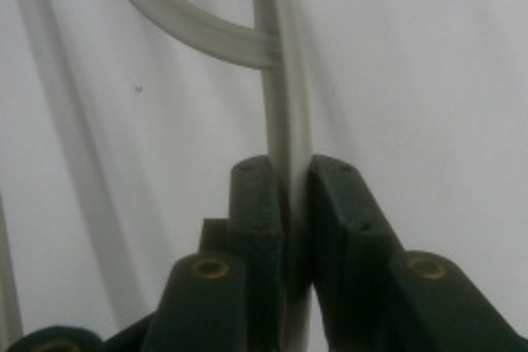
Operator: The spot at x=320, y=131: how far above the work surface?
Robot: 0.0 inches
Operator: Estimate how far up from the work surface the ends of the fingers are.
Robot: 3.1 inches
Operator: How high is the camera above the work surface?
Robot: 7.3 inches
